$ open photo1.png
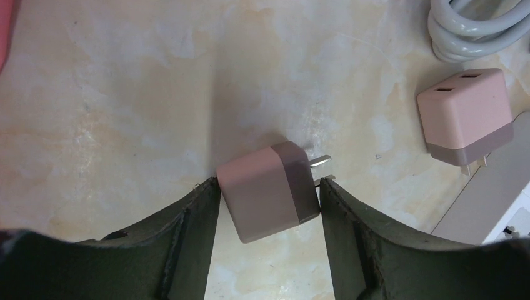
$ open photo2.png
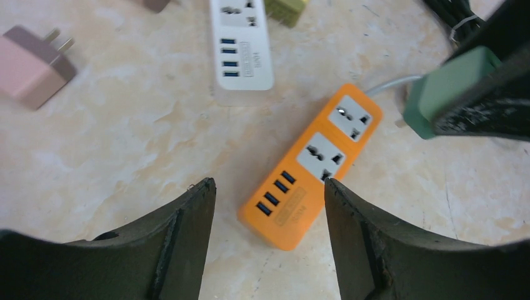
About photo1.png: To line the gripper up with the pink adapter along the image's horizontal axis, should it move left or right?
Right.
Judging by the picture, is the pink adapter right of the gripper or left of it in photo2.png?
Left.
